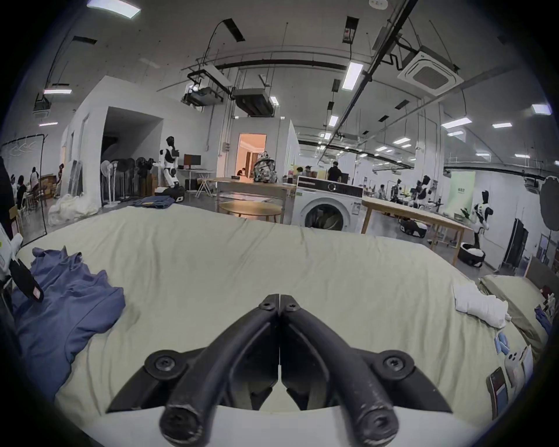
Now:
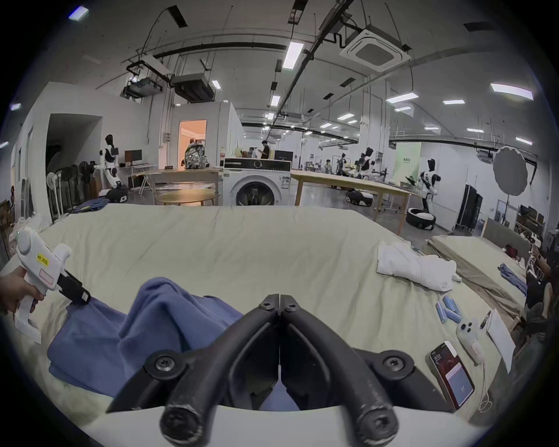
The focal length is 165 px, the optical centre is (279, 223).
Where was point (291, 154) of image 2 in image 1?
[346, 175]
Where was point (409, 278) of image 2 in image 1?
[478, 316]
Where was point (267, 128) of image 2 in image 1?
[323, 148]
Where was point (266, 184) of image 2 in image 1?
[337, 208]
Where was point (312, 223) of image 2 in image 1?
[396, 257]
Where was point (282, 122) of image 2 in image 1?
[338, 142]
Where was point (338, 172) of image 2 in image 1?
[392, 198]
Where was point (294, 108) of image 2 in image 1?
[350, 129]
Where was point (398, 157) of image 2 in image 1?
[453, 187]
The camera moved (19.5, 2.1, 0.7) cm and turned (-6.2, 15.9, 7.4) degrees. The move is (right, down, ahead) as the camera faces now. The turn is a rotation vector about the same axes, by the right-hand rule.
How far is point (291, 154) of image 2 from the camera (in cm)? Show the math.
Same point in image 1: (346, 175)
Lens distortion: too large to triangulate
Depth by eye ≈ 726.7 cm
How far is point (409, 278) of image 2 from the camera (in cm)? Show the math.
Same point in image 1: (478, 316)
Lens distortion: too large to triangulate
Depth by eye ≈ 36.4 cm
